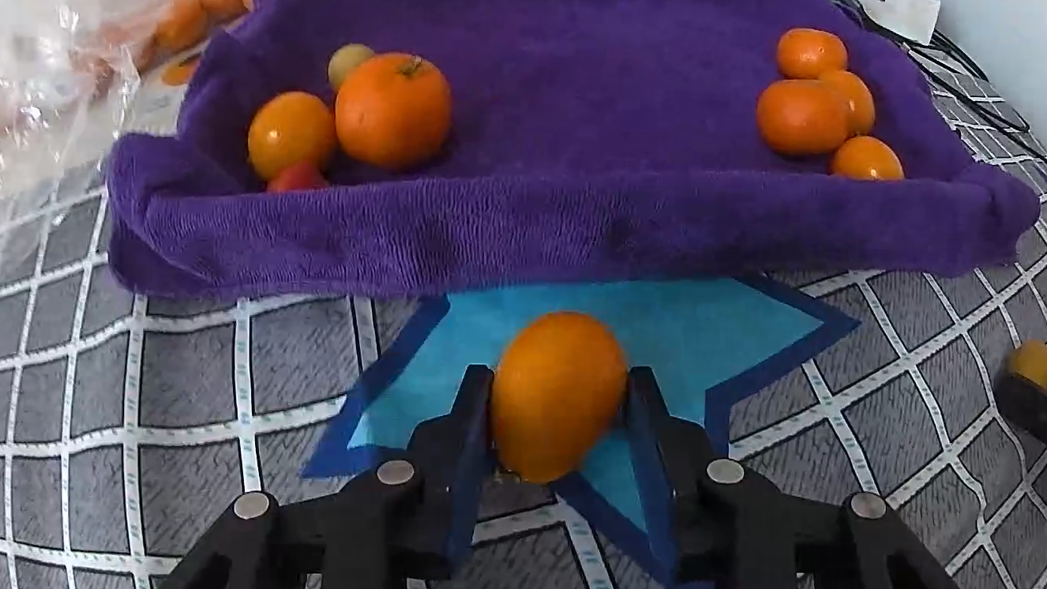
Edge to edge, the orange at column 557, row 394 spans 4.0cm.
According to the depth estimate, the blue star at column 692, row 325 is 14.3cm from the camera.
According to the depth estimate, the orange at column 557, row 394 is 10.1cm from the camera.
